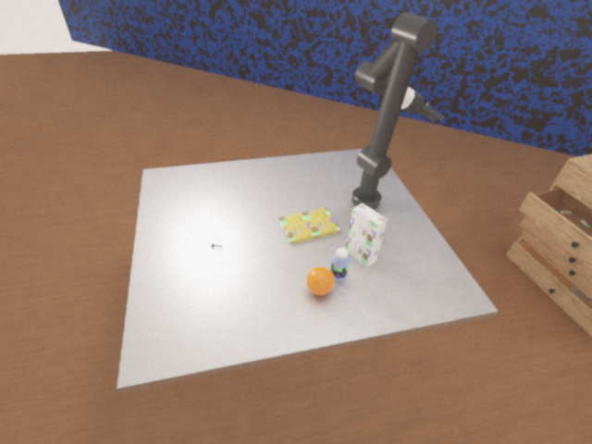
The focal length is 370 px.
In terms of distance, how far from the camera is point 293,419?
1461 mm

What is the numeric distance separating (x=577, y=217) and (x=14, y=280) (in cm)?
288.5

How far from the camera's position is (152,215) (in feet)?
4.040

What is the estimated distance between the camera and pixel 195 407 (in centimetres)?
148.1

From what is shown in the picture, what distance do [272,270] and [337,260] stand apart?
0.197 metres

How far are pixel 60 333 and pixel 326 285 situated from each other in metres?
1.419

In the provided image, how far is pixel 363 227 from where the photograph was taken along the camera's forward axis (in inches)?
40.69

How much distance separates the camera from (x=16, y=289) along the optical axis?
187.2 centimetres

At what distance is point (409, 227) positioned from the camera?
123.8 cm

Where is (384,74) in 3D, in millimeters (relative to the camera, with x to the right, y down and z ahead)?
(268, -448, 1117)

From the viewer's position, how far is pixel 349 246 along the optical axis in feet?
3.676

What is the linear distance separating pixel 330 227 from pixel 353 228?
0.149 meters

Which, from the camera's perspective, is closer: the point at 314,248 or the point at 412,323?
the point at 412,323

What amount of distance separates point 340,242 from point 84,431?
1.220m

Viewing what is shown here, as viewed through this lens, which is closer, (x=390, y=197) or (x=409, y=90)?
(x=409, y=90)

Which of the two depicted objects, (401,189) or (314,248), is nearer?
(314,248)

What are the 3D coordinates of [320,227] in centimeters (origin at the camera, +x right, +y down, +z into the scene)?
(8.0, 1.7, 120.2)

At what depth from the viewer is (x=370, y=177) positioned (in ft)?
4.014

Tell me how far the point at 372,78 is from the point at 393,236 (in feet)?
1.651

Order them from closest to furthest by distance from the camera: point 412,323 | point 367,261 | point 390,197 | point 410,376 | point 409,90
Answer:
point 412,323 < point 367,261 < point 409,90 < point 390,197 < point 410,376

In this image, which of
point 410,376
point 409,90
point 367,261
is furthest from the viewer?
point 410,376

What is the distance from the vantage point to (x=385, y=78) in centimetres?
114.5

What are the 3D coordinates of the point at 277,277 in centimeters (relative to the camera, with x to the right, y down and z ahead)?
(-5.4, 16.1, 105.6)
